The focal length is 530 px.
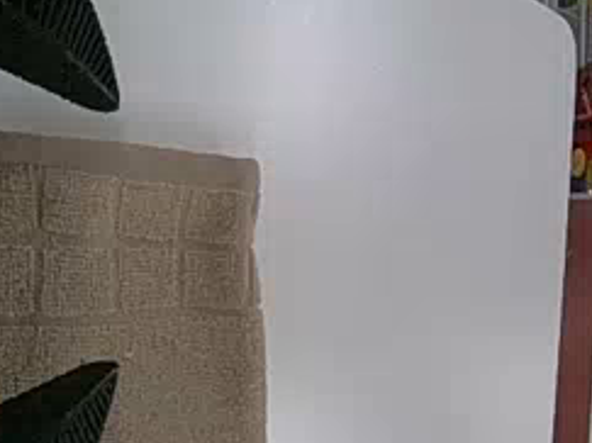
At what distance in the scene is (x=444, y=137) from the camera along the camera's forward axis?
0.365 metres

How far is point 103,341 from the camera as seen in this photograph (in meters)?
0.221

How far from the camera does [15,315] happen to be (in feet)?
0.656

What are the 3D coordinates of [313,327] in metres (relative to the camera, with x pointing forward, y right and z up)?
(0.295, 0.010, -0.060)

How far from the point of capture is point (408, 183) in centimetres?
34.1

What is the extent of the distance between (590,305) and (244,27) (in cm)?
286.6

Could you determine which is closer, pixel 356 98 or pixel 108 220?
pixel 108 220

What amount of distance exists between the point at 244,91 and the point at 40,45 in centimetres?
12.2

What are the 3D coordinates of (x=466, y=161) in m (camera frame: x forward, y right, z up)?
(0.384, 0.126, 0.044)

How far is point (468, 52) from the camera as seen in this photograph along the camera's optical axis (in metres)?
0.380

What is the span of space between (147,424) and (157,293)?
0.194ft

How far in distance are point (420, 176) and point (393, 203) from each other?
1.26 inches

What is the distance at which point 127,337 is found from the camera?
0.227 meters

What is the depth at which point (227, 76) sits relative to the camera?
0.253 meters

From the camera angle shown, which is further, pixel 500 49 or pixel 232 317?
pixel 500 49

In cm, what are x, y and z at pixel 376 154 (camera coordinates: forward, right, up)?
(32.1, 4.9, 4.1)

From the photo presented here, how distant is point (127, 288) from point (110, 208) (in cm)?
3.5

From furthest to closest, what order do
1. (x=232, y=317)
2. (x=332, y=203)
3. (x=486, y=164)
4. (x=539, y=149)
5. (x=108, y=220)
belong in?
1. (x=539, y=149)
2. (x=486, y=164)
3. (x=332, y=203)
4. (x=232, y=317)
5. (x=108, y=220)

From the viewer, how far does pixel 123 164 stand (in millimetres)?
222

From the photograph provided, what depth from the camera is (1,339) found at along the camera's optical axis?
197 mm

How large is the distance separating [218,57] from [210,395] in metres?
0.160

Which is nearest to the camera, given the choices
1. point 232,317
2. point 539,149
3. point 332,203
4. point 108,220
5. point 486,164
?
point 108,220

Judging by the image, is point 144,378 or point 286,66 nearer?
point 144,378
